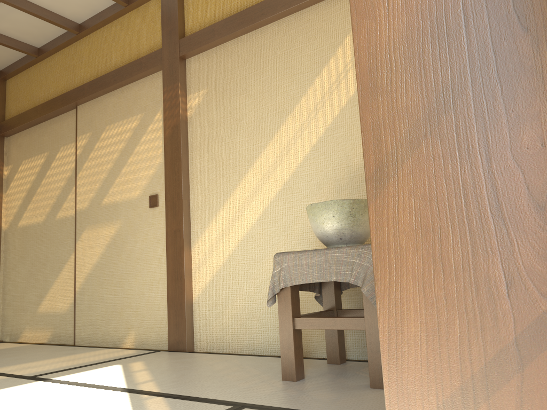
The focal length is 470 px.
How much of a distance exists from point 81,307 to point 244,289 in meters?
1.85

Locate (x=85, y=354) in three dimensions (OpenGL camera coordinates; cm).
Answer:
(-138, -110, -348)

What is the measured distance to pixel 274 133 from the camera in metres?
3.17

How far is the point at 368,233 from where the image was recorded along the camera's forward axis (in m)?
2.29

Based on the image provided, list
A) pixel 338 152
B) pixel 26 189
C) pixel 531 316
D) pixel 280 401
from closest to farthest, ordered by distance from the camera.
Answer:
pixel 531 316 → pixel 280 401 → pixel 338 152 → pixel 26 189

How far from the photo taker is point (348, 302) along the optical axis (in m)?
2.75

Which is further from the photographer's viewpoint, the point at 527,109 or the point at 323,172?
the point at 323,172

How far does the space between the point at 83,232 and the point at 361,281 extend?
10.2 feet

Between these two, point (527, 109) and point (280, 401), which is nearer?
point (527, 109)

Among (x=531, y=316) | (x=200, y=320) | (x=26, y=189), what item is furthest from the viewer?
(x=26, y=189)

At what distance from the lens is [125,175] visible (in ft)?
13.2

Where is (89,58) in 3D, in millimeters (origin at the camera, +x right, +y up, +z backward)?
(-1753, 1397, -4513)

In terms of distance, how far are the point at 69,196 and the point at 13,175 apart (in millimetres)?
1123

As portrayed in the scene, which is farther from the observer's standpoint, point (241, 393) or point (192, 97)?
point (192, 97)

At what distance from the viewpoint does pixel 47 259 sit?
4646mm

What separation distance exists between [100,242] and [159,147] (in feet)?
3.44

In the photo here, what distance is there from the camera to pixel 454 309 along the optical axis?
41 cm

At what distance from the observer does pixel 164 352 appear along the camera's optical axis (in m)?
3.38

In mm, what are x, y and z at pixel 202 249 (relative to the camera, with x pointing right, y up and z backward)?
(-514, -320, -3443)

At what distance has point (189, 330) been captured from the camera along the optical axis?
11.1ft

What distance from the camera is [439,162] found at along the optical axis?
0.43 metres

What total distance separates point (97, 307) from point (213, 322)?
1.34 meters

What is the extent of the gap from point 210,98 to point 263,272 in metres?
1.38
